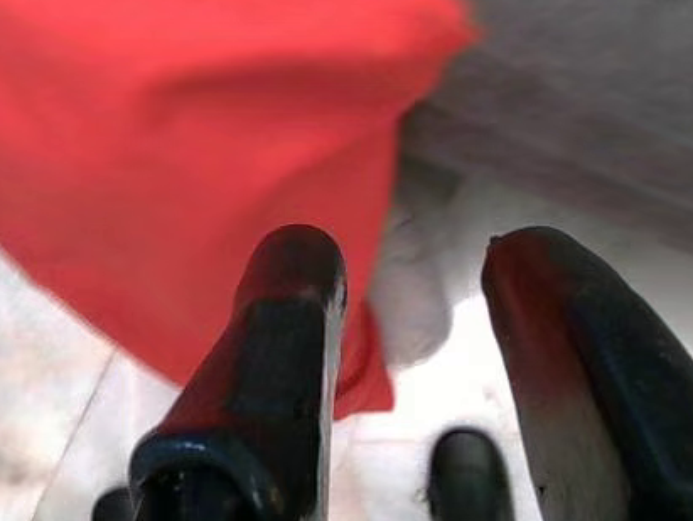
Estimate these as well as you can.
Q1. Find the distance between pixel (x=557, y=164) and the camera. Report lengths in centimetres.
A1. 30.4

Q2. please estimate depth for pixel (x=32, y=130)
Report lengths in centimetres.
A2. 20.1

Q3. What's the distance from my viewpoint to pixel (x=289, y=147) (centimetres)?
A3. 20.2

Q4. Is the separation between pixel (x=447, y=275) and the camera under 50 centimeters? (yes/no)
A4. no

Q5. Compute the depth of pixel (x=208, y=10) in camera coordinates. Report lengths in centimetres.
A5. 16.6

